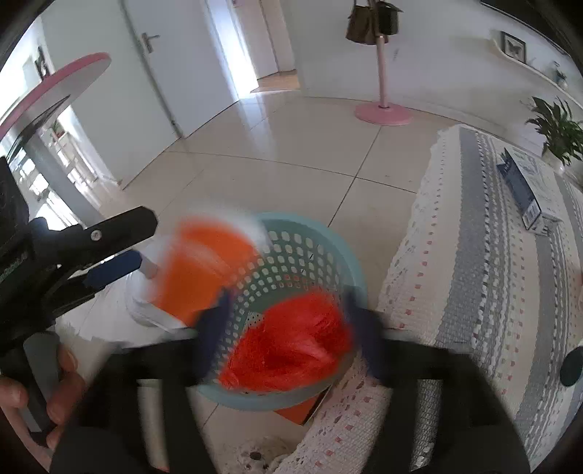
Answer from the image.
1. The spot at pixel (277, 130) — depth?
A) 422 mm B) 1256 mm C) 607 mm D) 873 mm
B) 1256 mm
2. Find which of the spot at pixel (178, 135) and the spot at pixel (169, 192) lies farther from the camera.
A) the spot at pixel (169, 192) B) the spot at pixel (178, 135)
B) the spot at pixel (178, 135)
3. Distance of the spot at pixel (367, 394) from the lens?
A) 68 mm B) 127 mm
B) 127 mm
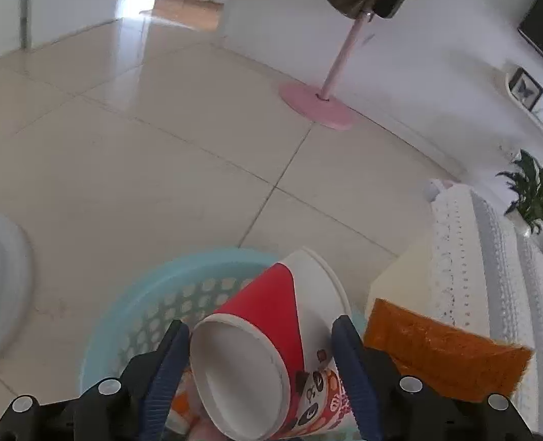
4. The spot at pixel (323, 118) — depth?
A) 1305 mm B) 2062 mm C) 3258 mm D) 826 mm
A) 1305 mm
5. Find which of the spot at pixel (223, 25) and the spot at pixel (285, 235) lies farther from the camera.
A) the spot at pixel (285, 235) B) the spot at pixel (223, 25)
B) the spot at pixel (223, 25)
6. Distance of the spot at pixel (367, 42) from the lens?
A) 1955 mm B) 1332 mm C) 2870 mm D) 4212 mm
B) 1332 mm
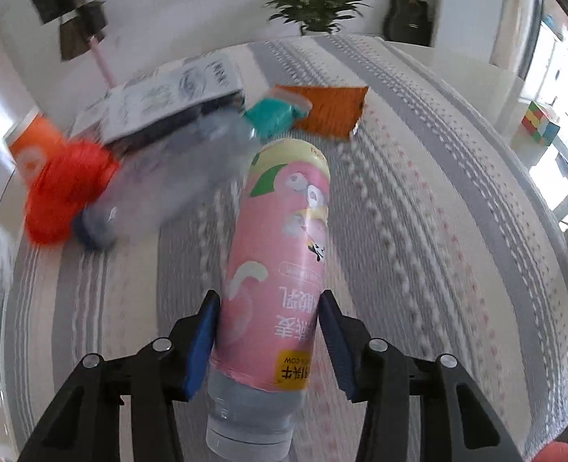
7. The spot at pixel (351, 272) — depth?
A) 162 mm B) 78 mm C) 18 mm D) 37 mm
A) 162 mm
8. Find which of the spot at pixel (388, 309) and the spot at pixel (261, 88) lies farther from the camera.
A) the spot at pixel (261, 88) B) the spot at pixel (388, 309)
A) the spot at pixel (261, 88)
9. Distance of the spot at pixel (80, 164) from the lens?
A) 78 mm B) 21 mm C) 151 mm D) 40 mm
C) 151 mm
